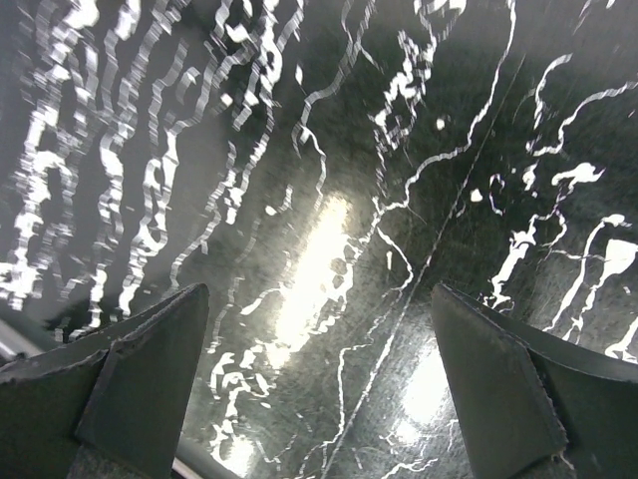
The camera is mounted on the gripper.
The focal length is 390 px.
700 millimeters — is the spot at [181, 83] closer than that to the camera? Yes
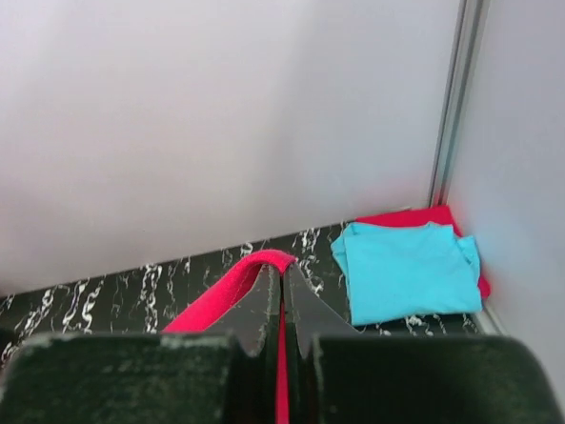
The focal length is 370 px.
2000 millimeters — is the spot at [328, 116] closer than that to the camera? Yes
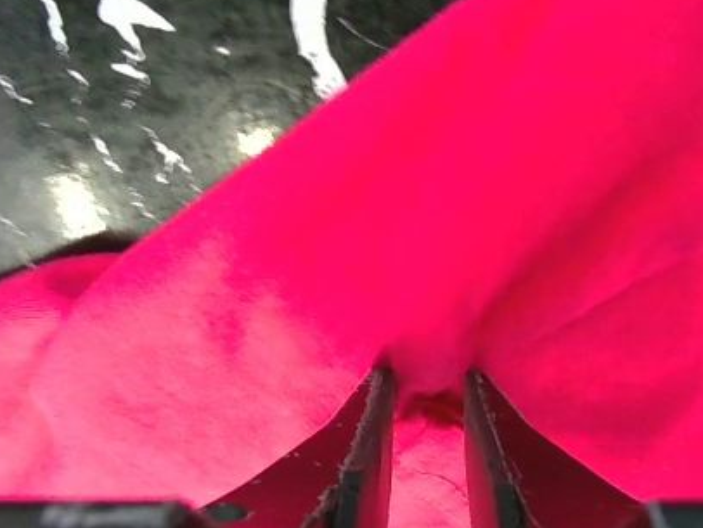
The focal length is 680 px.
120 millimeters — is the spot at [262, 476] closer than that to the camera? Yes
